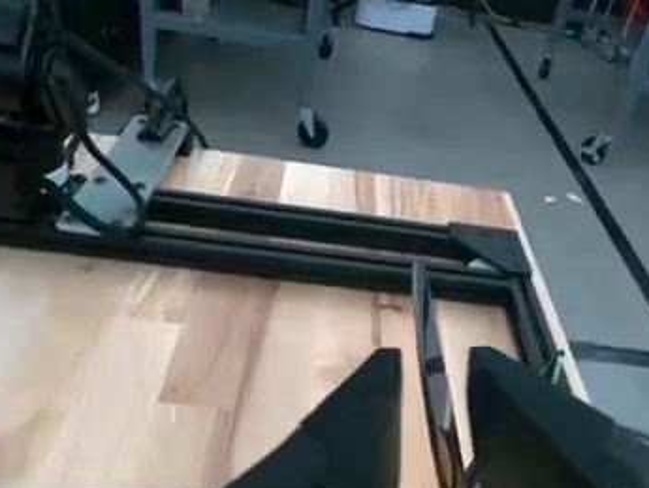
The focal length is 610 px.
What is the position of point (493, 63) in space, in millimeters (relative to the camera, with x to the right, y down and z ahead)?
(1025, -1087, 3627)

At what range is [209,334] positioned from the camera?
1.309 feet

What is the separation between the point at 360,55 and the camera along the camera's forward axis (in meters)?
3.397

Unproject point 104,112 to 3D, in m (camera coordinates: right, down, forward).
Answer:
(-0.805, -0.484, 2.330)

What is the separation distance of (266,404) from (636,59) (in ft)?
8.677

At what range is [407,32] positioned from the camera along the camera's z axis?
3.816m

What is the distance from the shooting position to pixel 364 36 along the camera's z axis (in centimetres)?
370.9

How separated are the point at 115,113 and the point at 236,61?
0.887 metres

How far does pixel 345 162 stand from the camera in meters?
2.324

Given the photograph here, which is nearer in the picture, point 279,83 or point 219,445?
point 219,445

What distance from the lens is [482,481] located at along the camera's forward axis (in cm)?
8.9

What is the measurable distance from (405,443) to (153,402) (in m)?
0.146

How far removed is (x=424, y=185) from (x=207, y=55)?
2.685m

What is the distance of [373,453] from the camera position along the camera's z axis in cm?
6.5

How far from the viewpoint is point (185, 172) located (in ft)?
1.844

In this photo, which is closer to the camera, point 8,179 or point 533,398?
point 533,398

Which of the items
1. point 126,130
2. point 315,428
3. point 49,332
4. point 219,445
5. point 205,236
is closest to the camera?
point 315,428

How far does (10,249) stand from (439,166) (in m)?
2.104

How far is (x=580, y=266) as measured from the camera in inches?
76.66

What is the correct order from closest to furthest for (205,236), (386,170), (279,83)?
(205,236), (386,170), (279,83)

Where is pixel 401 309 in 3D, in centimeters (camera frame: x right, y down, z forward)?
(5.7, 4.8, 44.2)

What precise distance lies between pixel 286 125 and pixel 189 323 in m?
2.192

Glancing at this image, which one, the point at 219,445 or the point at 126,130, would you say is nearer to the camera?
the point at 219,445
